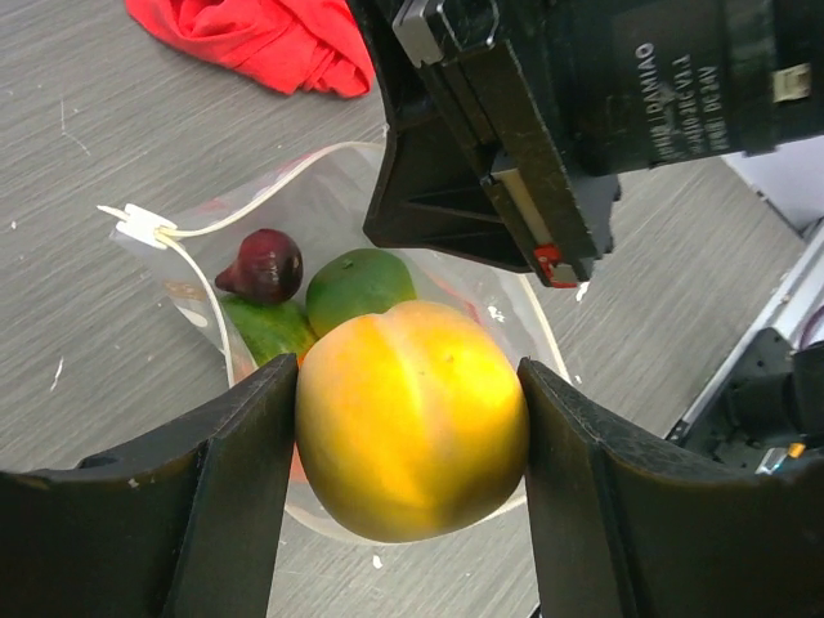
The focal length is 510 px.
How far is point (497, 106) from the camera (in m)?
0.101
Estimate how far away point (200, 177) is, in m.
0.430
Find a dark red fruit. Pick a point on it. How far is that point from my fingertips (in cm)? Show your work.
Where the fingertips would meet: pixel (404, 368), depth: about 14.9 cm
Dark red fruit: pixel (264, 276), depth: about 32.1 cm
Ahead = object depth - fingertip depth = 32.1 - 14.9 = 17.2 cm
Right of the fingertips: about -9.2 cm
Down from the fingertips: about -3.9 cm
Distance = sqrt(ahead^2 + right^2 + down^2) = sqrt(17.2^2 + (-9.2)^2 + (-3.9)^2) = 19.9 cm
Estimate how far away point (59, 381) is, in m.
0.358
